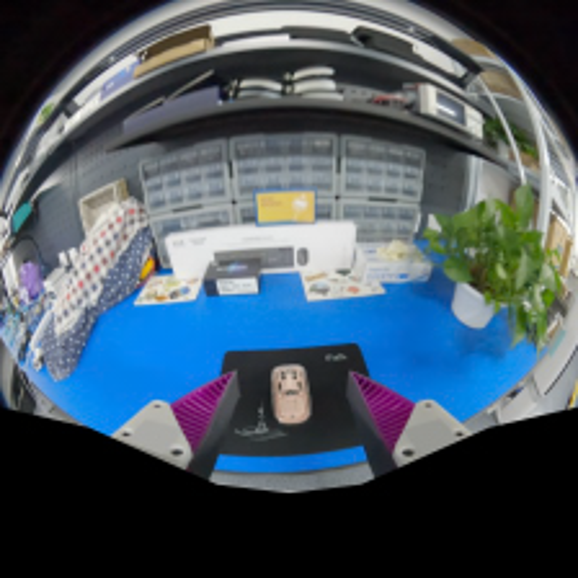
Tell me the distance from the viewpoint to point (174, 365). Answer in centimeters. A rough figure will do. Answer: 39 centimeters.
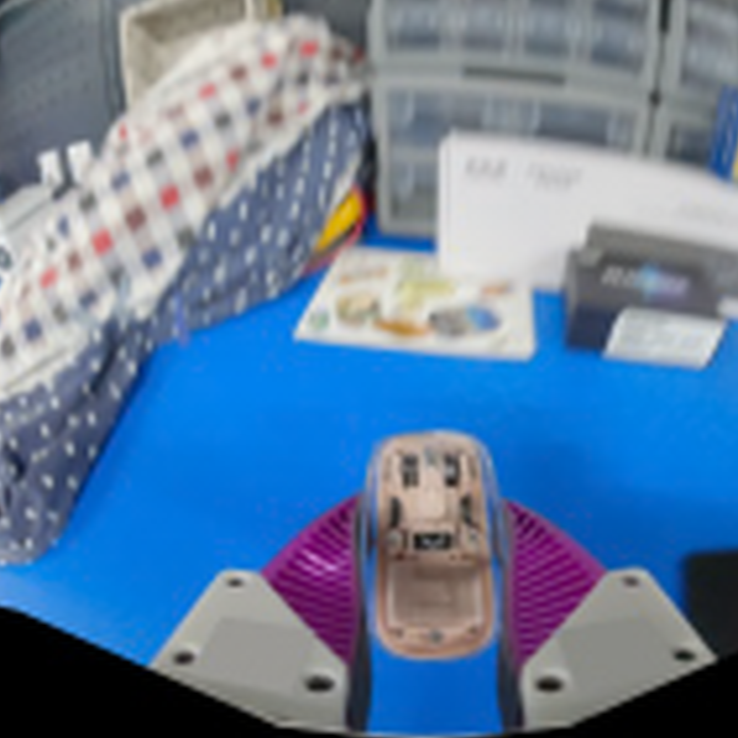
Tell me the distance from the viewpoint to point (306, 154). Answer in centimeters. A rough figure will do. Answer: 42 centimeters.
